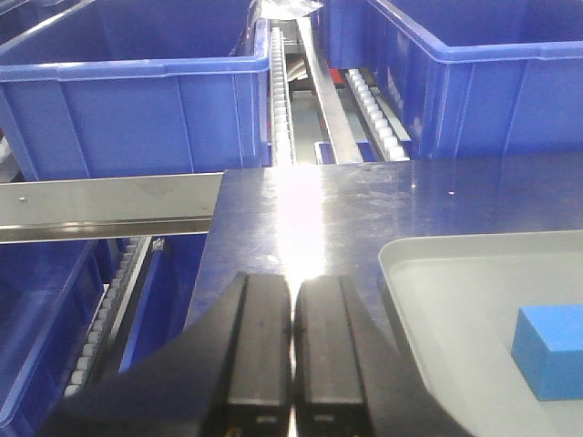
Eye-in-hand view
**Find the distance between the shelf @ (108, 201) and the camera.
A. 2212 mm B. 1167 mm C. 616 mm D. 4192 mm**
C.

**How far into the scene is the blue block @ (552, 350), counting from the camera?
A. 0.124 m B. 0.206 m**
B.

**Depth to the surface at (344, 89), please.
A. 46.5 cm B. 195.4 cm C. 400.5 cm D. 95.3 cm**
D.

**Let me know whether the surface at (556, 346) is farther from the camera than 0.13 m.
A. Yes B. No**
A.

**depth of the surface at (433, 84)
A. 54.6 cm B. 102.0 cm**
A.

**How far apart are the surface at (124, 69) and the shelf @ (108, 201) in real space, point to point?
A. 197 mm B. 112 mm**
A.

